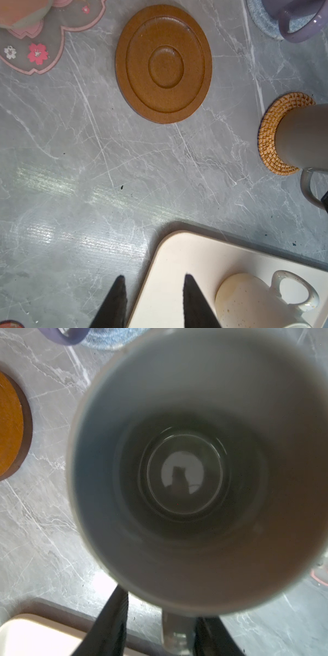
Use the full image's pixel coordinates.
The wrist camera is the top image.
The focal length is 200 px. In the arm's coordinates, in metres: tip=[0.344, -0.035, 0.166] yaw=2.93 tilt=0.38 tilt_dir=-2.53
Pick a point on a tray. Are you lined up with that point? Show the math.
Tray: at (186, 253)
Going straight down, the gripper lands at: (118, 192)
Offset right in the image ≈ 0.089 m
Offset up in the image ≈ -0.090 m
Image right, in the arm's axes = (cos(yaw), sin(yaw)) = (cos(2.93), sin(2.93)) = (-0.978, 0.210)
Image up, in the arm's axes = (-sin(yaw), cos(yaw)) = (-0.210, -0.978)
Move = offset right × image right + offset up × image up = 0.089 × (-0.978, 0.210) + (-0.090) × (-0.210, -0.978) = (-0.068, 0.107) m
Goal = tip + move = (0.344, -0.035) + (-0.068, 0.107) = (0.276, 0.072) m
Length of the move = √((-0.068)² + 0.107²) = 0.127 m
Lined up (within 0.02 m)? 0.127 ≥ 0.02, so no
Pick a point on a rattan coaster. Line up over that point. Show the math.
Rattan coaster: at (275, 136)
Going straight down, the gripper lands at: (118, 192)
Offset right in the image ≈ 0.214 m
Offset up in the image ≈ 0.060 m
Image right, in the arm's axes = (cos(yaw), sin(yaw)) = (cos(2.93), sin(2.93)) = (-0.978, 0.210)
Image up, in the arm's axes = (-sin(yaw), cos(yaw)) = (-0.210, -0.978)
Move = offset right × image right + offset up × image up = 0.214 × (-0.978, 0.210) + 0.060 × (-0.210, -0.978) = (-0.222, -0.014) m
Goal = tip + move = (0.344, -0.035) + (-0.222, -0.014) = (0.122, -0.049) m
Length of the move = √((-0.222)² + (-0.014)²) = 0.222 m
Already lined up (within 0.02 m)? 0.222 ≥ 0.02, so no
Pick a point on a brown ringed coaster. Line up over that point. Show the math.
Brown ringed coaster: at (164, 62)
Going straight down, the gripper lands at: (118, 192)
Offset right in the image ≈ 0.053 m
Offset up in the image ≈ 0.136 m
Image right, in the arm's axes = (cos(yaw), sin(yaw)) = (cos(2.93), sin(2.93)) = (-0.978, 0.210)
Image up, in the arm's axes = (-sin(yaw), cos(yaw)) = (-0.210, -0.978)
Move = offset right × image right + offset up × image up = 0.053 × (-0.978, 0.210) + 0.136 × (-0.210, -0.978) = (-0.080, -0.122) m
Goal = tip + move = (0.344, -0.035) + (-0.080, -0.122) = (0.264, -0.157) m
Length of the move = √((-0.080)² + (-0.122)²) = 0.146 m
Already lined up (within 0.02 m)? 0.146 ≥ 0.02, so no
